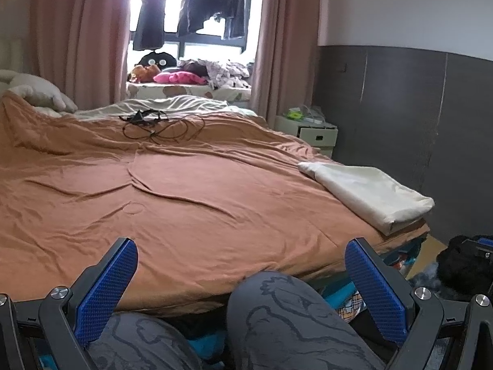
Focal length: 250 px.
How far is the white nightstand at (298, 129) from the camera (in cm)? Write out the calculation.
Actual span ≈ 57.8 cm
Endpoints: (275, 121), (335, 142)
Span in the image = √((335 − 275)² + (142 − 121)²) = 64 px
Distance = focal length × actual span ÷ span in the image = 250 × 57.8 ÷ 64 = 225.8 cm
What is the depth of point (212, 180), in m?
0.793
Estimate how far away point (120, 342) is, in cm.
24.1
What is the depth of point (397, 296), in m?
0.069
